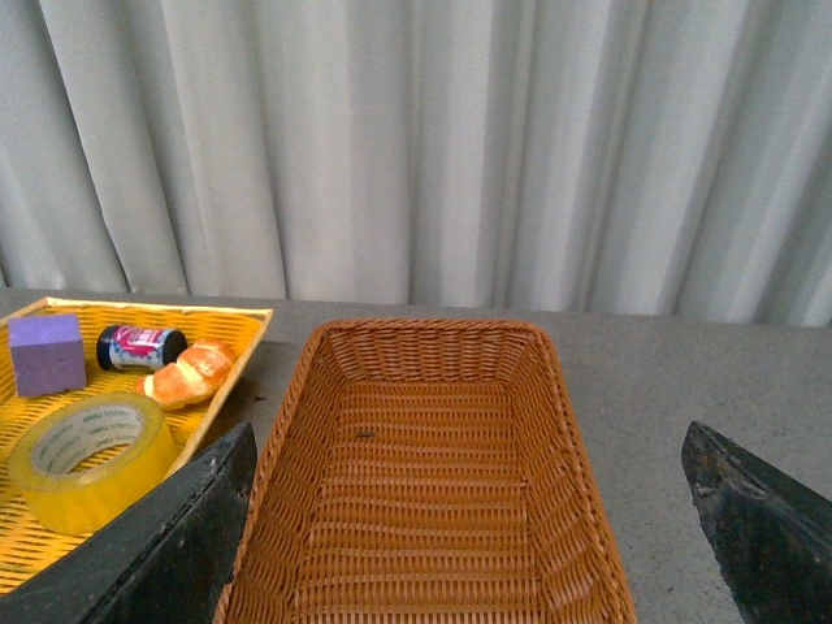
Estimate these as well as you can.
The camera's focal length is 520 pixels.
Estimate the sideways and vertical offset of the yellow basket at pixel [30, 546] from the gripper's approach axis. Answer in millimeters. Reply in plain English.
The sideways and vertical offset from the gripper's axis to the yellow basket at pixel [30, 546] is 299mm to the left and 272mm down.
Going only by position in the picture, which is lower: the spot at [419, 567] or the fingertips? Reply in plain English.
The spot at [419, 567] is lower in the picture.
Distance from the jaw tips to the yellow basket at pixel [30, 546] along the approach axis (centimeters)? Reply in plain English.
Only counting the approach direction, the yellow basket at pixel [30, 546] is forward of the fingertip plane by 17.1cm.
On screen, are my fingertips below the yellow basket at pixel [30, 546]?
No.
